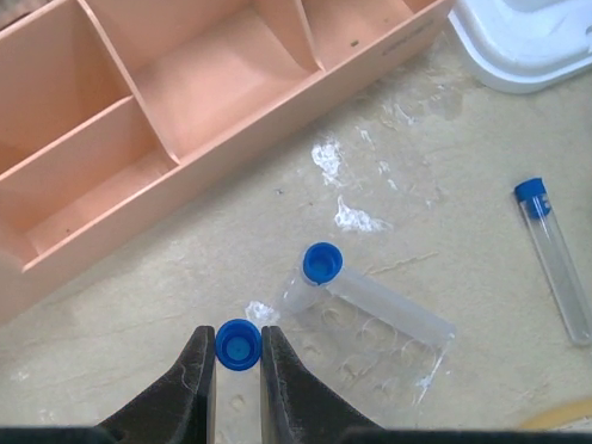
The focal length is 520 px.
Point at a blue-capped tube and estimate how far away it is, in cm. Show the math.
Position in the image: (238, 343)
Edges: (239, 319), (239, 370)
Apparent size = 370 - 319 = 51 px
Real size: about 1.3 cm
Distance from the camera = focal length * real size / apparent size = 520 * 1.3 / 51 = 13.3 cm
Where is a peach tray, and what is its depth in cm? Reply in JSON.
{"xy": [87, 246], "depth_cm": 23.7}
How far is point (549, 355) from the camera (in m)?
0.251
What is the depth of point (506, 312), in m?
0.255
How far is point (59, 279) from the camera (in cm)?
25.0
